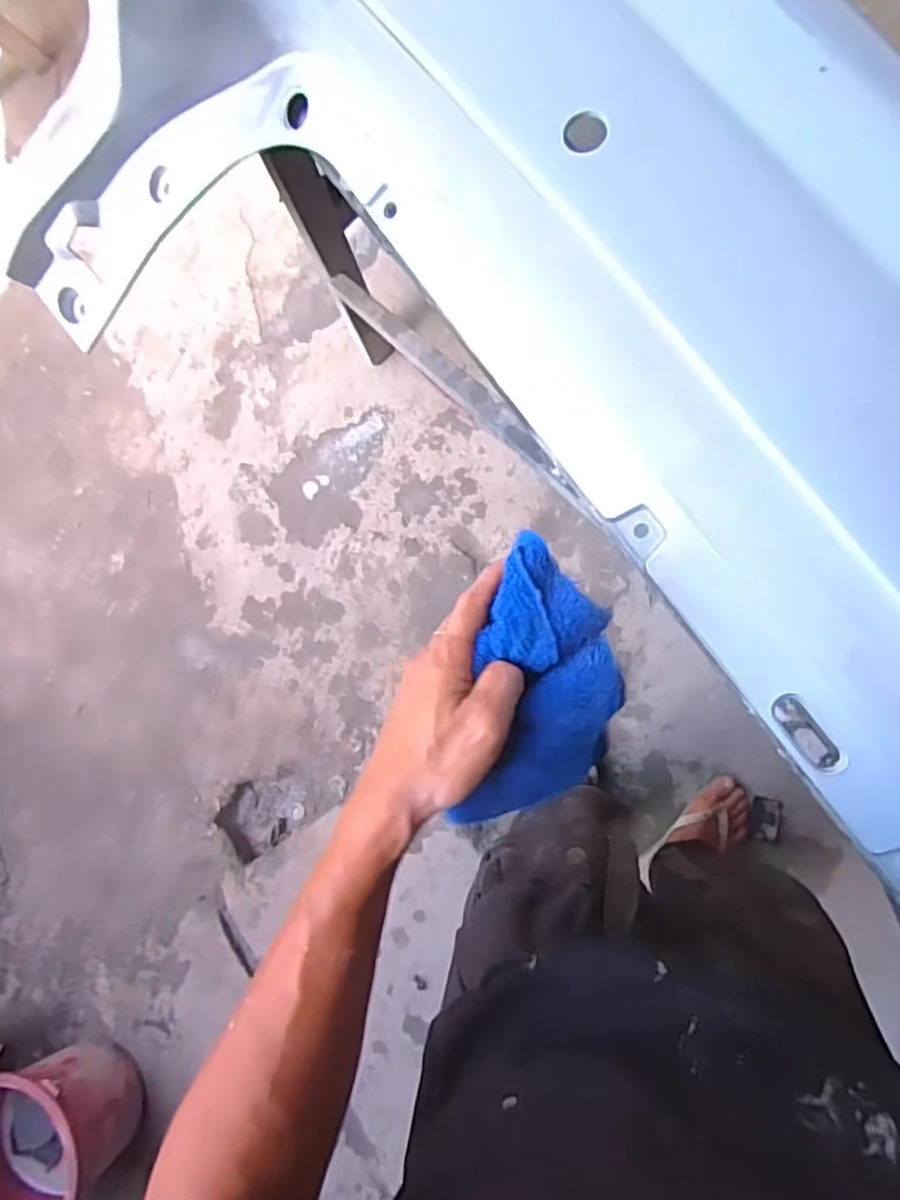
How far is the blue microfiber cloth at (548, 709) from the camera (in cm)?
39.6
